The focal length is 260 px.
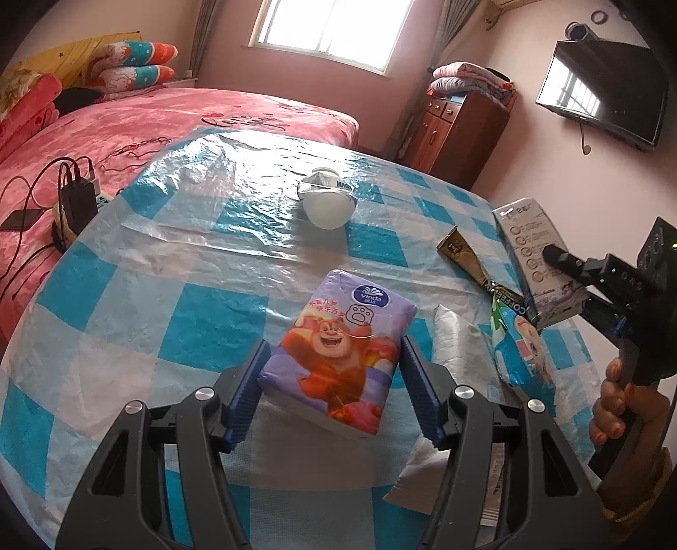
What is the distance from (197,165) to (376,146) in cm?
249.0

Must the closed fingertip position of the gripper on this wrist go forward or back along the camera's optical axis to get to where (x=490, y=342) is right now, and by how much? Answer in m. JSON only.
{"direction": "forward", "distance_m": 0.025}

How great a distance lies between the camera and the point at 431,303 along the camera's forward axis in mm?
202

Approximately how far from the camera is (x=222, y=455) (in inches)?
3.48

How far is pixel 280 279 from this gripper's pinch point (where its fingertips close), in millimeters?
66

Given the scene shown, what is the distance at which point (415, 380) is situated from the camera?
0.301ft

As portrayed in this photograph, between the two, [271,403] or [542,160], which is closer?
[271,403]

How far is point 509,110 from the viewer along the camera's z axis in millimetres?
1052

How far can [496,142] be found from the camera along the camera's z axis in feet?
3.92

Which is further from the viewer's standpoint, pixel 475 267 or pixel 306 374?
pixel 475 267

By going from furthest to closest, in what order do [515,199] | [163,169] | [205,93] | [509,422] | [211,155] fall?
[205,93] → [515,199] → [211,155] → [163,169] → [509,422]

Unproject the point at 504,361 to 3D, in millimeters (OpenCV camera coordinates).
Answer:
(107, 54, 130)

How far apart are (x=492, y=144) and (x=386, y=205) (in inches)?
57.43

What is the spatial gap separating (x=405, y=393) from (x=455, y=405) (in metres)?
0.07

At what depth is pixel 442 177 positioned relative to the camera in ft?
4.68

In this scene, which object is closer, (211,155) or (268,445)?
(268,445)

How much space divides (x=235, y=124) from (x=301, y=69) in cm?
193.3

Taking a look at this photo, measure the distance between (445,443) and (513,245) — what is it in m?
0.22

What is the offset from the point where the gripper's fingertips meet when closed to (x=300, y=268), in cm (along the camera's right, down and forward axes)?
(-2.5, -4.0, 5.7)

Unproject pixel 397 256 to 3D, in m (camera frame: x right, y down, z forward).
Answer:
(0.059, -0.019, 0.235)

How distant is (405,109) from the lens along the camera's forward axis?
2.05 metres

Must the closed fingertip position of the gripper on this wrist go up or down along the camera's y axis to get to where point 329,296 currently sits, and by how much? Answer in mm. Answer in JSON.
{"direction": "up", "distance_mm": 25}

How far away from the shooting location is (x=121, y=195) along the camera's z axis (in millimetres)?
155

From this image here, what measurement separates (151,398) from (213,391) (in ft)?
0.20

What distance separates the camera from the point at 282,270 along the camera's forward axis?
181mm

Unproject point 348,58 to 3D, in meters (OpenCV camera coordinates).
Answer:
(0.140, -2.107, 1.846)

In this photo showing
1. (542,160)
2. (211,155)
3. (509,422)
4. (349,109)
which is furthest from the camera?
(349,109)
